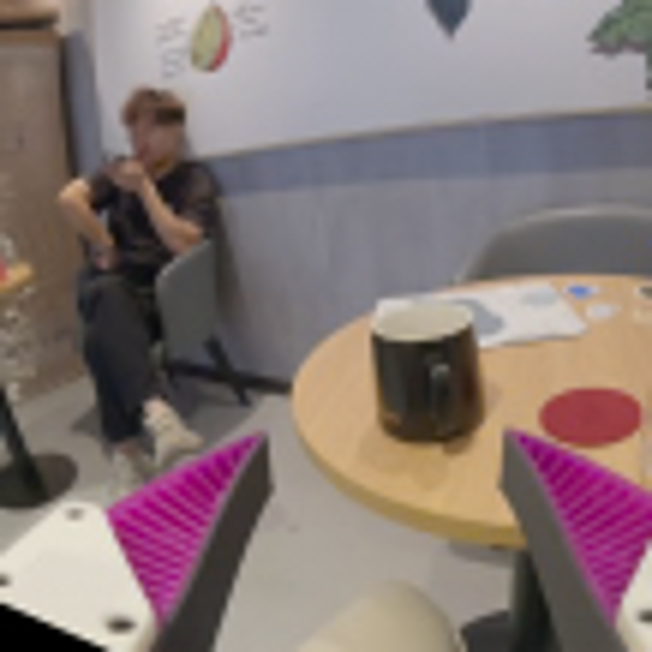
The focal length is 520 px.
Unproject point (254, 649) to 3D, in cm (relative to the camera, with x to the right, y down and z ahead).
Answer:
(-18.0, 73.7, 100.2)

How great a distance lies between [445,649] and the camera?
42.5 centimetres

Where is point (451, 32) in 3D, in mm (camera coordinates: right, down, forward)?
(350, -833, 1300)

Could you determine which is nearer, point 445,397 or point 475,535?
point 475,535

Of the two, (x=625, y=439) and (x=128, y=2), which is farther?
(x=128, y=2)

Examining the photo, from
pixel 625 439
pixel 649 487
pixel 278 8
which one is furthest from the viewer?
pixel 278 8

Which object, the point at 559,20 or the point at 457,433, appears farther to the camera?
the point at 559,20

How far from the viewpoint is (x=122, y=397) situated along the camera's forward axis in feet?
5.058

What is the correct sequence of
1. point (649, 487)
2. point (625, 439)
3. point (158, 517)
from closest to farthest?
1. point (158, 517)
2. point (649, 487)
3. point (625, 439)

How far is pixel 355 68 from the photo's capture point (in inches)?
58.59

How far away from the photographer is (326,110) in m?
1.599

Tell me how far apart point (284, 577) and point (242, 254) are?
1.242m

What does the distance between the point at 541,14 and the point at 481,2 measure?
178mm

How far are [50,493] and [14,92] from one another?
1.799 m

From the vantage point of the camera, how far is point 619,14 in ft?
3.432

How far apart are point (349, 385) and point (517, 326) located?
229 mm

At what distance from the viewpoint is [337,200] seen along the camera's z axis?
1724 mm

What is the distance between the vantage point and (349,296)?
6.057 feet

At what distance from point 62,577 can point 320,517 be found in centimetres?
145.1

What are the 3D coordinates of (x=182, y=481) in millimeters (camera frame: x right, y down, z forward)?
(-38, 41, 129)

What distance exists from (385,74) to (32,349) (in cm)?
208.1

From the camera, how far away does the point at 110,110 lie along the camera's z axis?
2121mm

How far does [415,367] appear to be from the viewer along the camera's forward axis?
41.8 centimetres
